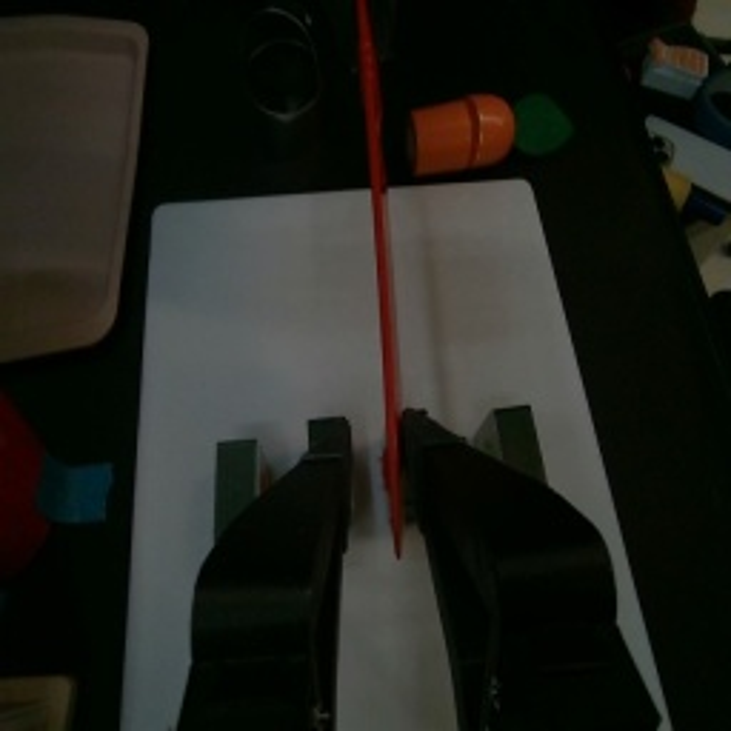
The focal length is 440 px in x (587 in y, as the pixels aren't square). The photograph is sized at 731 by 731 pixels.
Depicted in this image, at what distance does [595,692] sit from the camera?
0.215 feet

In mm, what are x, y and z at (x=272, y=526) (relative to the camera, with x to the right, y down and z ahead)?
(-17, 21, 82)

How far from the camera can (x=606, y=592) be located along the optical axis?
0.07 meters

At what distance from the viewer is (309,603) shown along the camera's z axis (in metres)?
0.07

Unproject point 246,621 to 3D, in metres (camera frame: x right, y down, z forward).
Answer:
(-0.019, 0.030, 0.070)

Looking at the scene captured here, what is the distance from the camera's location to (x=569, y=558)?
0.07m

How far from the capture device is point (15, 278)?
0.23m

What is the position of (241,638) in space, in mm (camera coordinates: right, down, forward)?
(-20, 32, 70)

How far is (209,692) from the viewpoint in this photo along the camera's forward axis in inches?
2.65

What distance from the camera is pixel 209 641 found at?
70 millimetres

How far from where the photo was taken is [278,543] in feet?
0.26

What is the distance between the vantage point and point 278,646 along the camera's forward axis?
71mm
